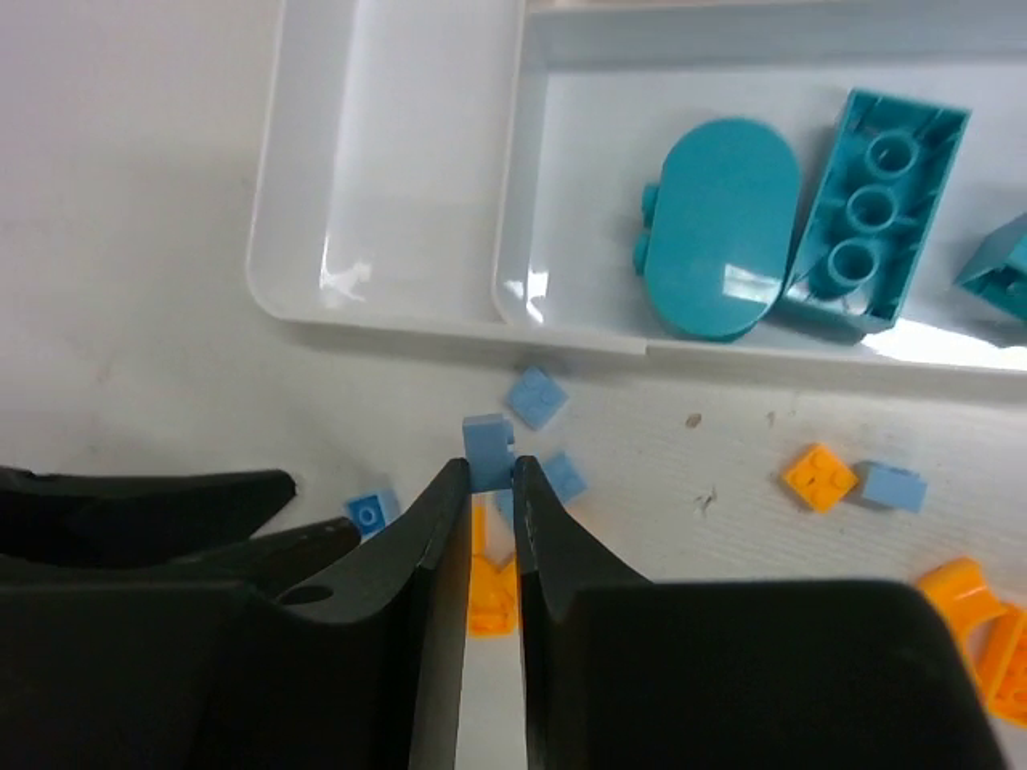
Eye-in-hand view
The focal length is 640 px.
The physical width of the light blue brick comes out to 12 millimeters.
Side to side, the width of the small light blue lego is about 11 millimeters.
Taking its longest dimension, the small light blue lego measures about 17 millimeters.
The image puts the orange square at a depth of 193 millimeters.
Weighing the light blue brick against the small light blue lego for camera distance, the nearer is the small light blue lego.
